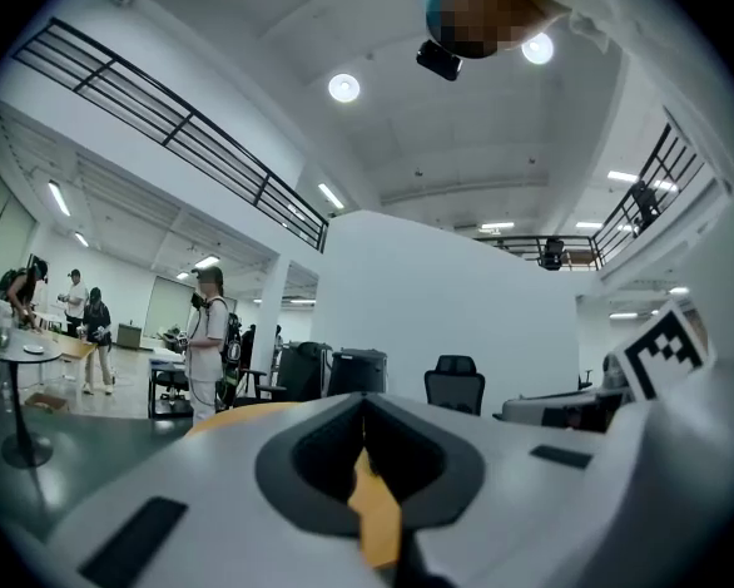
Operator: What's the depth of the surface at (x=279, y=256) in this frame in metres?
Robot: Approximately 2.57m.
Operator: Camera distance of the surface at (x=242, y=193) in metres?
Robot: Approximately 2.16m.
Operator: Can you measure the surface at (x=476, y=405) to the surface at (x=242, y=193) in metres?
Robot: Approximately 3.55m.
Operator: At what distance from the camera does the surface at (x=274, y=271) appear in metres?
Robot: Approximately 2.52m.
